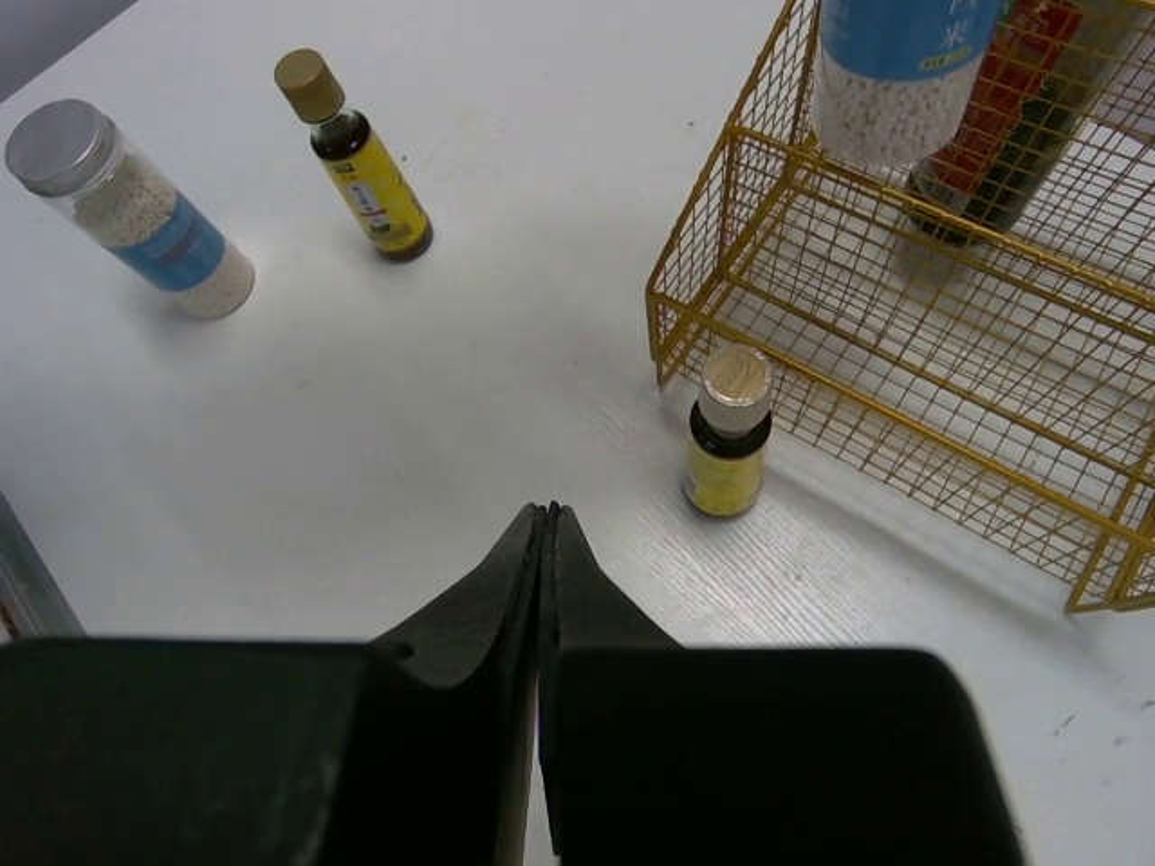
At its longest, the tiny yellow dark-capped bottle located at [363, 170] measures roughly fifteen centimetres.
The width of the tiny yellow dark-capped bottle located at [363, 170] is four centimetres.
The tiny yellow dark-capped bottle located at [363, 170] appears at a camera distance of forty-two centimetres.
